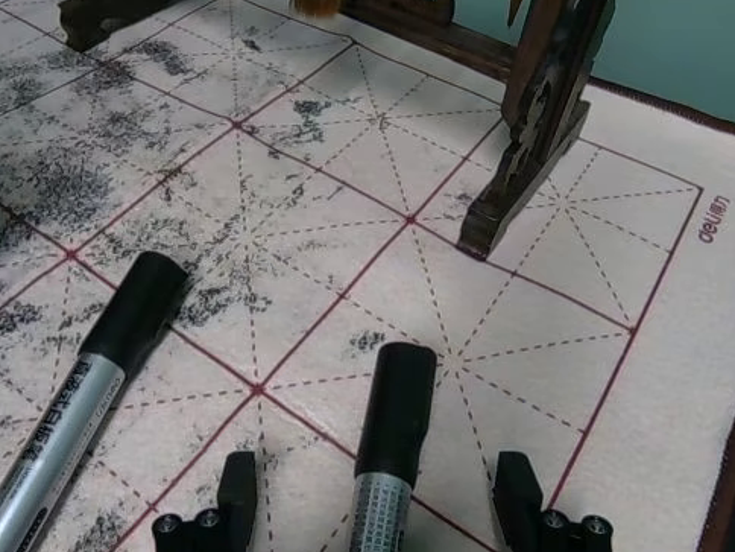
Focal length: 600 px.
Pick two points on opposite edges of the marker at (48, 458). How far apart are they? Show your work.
Real span: about 1.6 cm
Endpoints: (25, 444), (71, 472)
Span in the image = sqrt((71 - 25)^2 + (472 - 444)^2) = 54 px
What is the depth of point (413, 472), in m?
0.18
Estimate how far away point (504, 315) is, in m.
0.23
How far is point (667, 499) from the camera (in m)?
0.18
